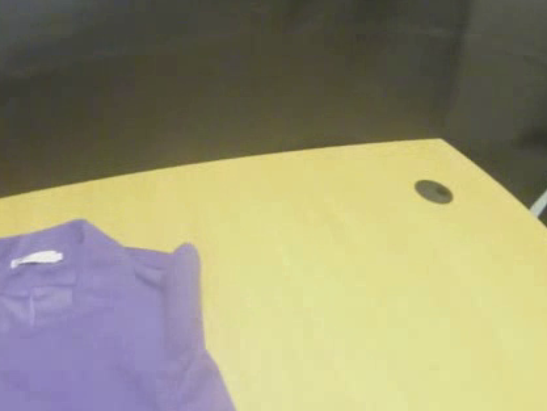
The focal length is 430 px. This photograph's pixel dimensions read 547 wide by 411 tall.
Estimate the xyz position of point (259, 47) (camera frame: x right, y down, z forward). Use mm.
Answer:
(-3, -222, 500)

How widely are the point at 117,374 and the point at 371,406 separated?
19.4 centimetres

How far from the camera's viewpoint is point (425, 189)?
566 mm

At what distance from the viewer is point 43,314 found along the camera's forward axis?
1.022 feet

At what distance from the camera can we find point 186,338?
0.29 m

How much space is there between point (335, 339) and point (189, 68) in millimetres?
373

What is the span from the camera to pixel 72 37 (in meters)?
0.40

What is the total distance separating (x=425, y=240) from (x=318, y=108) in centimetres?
25.3

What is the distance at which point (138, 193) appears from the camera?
1.659ft

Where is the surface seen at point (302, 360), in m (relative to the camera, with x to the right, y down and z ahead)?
(0.029, 0.135, 0.316)

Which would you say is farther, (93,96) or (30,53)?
(93,96)

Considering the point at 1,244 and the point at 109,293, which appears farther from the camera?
the point at 1,244

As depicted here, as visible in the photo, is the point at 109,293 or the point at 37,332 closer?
the point at 37,332

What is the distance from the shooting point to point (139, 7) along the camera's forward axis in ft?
1.35

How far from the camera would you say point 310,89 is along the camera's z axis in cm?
56.6

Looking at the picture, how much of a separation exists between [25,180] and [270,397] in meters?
0.44

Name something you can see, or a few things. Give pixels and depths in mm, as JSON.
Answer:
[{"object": "purple knitted collared garment", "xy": [49, 360], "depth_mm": 261}, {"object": "light wooden table", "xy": [430, 335], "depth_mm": 350}]

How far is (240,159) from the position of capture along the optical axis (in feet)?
1.95
